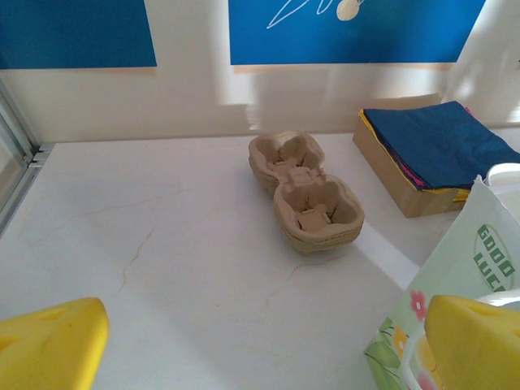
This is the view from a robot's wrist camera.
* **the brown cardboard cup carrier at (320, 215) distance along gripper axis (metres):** 0.32
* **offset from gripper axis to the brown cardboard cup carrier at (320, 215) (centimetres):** 8 right and 15 down
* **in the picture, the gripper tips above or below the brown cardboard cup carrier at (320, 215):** below
